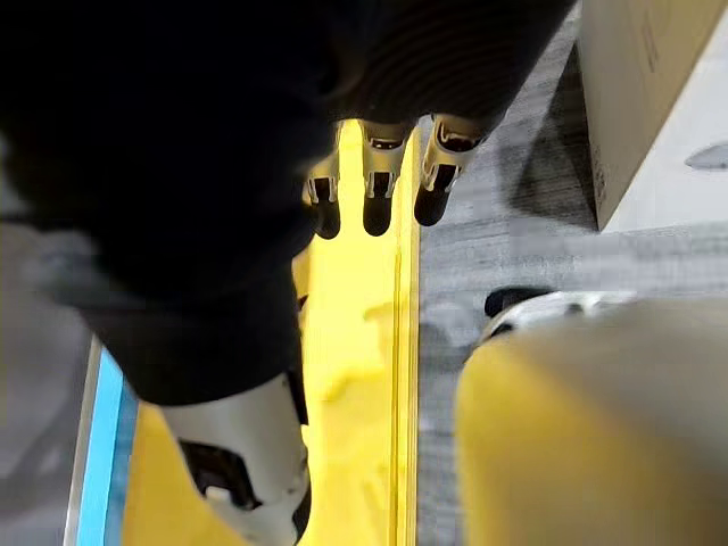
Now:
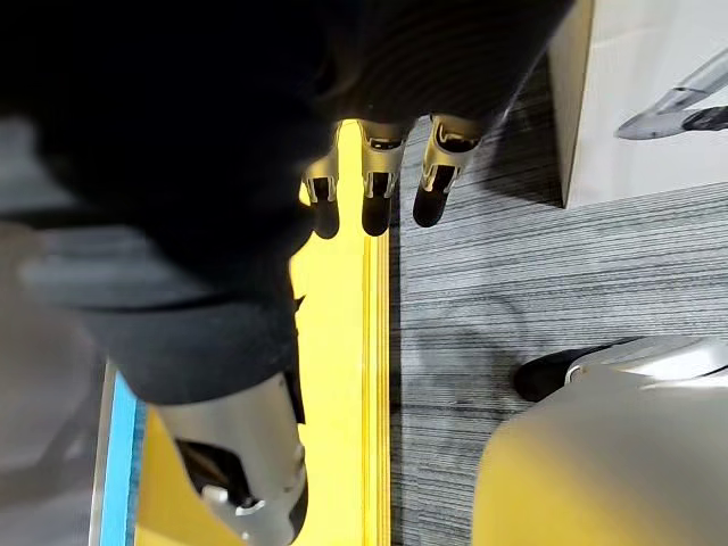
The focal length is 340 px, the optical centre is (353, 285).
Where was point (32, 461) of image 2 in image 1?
[3, 475]
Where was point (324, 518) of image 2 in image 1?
out of view
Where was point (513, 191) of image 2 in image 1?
[544, 211]
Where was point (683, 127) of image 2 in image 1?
out of view
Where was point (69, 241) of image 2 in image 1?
on the gripper
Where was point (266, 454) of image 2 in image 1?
on the gripper
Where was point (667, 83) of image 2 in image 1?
out of view
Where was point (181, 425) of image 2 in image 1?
on the gripper
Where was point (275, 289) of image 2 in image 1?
on the gripper
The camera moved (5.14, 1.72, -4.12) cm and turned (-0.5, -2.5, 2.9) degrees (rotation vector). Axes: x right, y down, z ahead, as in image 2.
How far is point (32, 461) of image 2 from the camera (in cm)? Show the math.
Match in image 1: (3, 475)
Lens distortion: too large to triangulate
Depth ~ 64.7 cm
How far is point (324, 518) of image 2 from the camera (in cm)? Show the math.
Match in image 1: out of view, so can't triangulate
Depth ~ 40.4 cm
